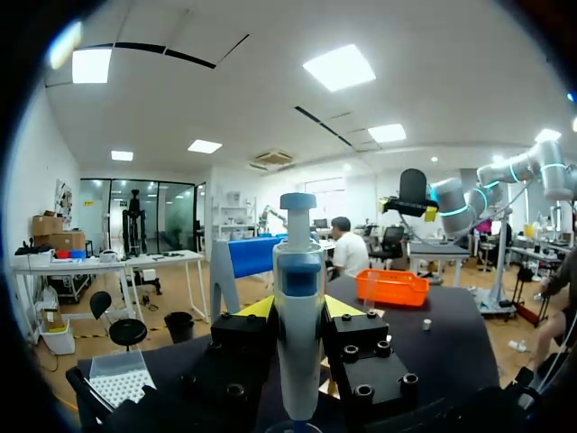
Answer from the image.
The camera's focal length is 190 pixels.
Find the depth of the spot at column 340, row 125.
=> Seen from the camera, the spot at column 340, row 125 lies at a depth of 2.84 m.
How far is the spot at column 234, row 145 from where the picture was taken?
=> The distance between the lens and the spot at column 234, row 145 is 3.59 m.
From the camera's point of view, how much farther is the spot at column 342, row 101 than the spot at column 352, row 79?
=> Subtracting the depth of the spot at column 352, row 79 from that of the spot at column 342, row 101 gives 0.55 m.
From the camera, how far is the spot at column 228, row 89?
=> The distance between the lens and the spot at column 228, row 89 is 1.79 m.
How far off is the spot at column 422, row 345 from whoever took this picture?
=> The camera is separated from the spot at column 422, row 345 by 0.33 m.
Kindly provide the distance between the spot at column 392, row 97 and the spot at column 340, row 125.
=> Measured in 3D, the distance from the spot at column 392, row 97 to the spot at column 340, row 125 is 1.11 m.
